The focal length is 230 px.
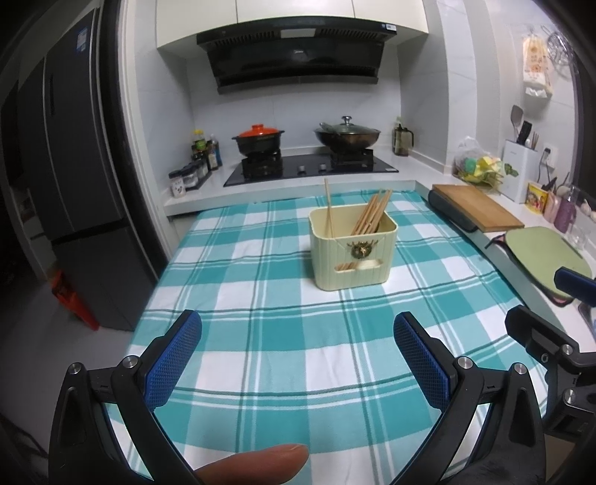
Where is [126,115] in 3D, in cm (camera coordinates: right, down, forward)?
(-59.2, -45.8, 53.8)

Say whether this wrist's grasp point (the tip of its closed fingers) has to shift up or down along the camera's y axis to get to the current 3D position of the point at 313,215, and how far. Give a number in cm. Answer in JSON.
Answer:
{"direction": "up", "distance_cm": 10.1}

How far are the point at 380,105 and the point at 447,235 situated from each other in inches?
39.11

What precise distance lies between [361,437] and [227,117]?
1.449m

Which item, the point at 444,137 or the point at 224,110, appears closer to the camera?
the point at 444,137

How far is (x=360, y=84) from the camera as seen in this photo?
41.97 inches

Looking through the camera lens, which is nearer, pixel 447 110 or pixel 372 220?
pixel 372 220

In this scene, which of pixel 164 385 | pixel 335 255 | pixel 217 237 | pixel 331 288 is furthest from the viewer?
pixel 217 237

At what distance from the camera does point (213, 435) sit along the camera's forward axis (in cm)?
22.4

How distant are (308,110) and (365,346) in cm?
125.1

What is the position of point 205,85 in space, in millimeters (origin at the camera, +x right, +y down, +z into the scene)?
(-528, -931, 1018)

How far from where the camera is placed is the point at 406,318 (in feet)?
0.319

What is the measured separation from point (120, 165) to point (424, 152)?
1.417 metres

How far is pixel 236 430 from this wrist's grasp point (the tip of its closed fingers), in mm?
255

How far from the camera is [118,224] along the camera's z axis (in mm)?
776

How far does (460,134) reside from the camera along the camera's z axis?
2.526 feet

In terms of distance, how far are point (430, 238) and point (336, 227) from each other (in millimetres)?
291

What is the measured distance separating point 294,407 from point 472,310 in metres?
0.383

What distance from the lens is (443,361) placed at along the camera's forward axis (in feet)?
0.216

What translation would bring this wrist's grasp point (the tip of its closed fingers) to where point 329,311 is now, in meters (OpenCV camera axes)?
(0.062, 0.084, 0.280)

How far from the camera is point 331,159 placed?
1096 mm

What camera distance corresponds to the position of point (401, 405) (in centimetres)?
24.2

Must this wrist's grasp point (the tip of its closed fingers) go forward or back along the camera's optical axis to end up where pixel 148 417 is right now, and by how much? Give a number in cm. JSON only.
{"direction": "back", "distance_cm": 8.8}

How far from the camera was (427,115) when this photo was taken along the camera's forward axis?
35.26 inches

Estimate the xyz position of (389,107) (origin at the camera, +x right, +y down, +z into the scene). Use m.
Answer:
(0.572, -0.852, 1.139)

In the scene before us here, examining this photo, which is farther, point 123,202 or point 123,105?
point 123,202

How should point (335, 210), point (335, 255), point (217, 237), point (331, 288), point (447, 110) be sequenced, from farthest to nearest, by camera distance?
point (447, 110), point (217, 237), point (335, 210), point (331, 288), point (335, 255)
